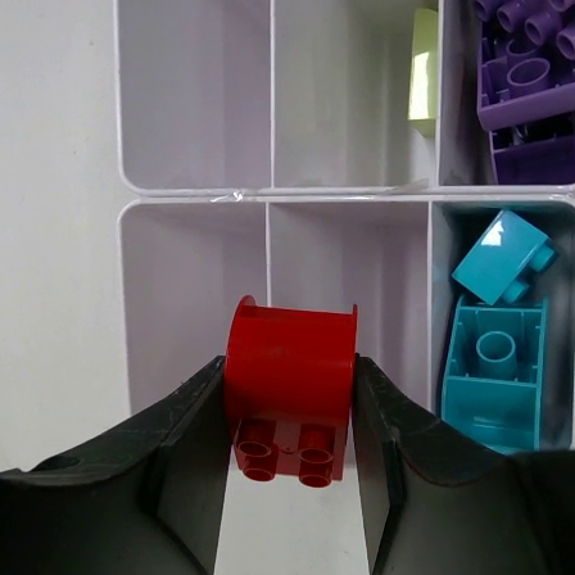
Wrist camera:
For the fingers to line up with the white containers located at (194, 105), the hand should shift 3.9 cm to the left.
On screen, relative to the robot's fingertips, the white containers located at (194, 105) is higher.
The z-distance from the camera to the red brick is 13.0 cm.
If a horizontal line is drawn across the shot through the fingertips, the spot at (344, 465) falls below it.
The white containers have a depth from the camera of 19.5 cm.
